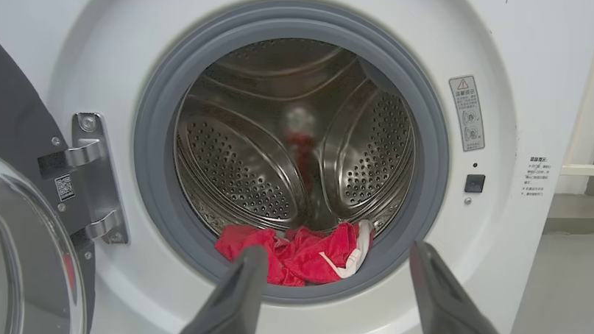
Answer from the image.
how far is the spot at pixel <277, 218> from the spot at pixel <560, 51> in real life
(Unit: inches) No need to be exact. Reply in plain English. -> Straight-line distance, the spot at pixel <560, 51> to the spot at pixel <277, 218>: 24 inches.
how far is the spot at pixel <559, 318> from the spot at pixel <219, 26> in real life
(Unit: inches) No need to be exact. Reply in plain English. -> Straight-line distance, the spot at pixel <219, 26> to the spot at pixel <559, 318>: 41 inches.
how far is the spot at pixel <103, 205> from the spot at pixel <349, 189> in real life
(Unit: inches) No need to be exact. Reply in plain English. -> Straight-line distance, the spot at pixel <349, 189> to the spot at pixel <103, 205>: 19 inches.
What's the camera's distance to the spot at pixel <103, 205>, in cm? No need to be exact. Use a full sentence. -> Seen from the camera, the spot at pixel <103, 205> lies at a depth of 40 centimetres.
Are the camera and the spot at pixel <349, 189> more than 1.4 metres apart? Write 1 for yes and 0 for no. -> 0
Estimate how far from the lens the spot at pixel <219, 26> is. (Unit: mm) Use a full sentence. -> The depth of the spot at pixel <219, 26> is 357 millimetres.
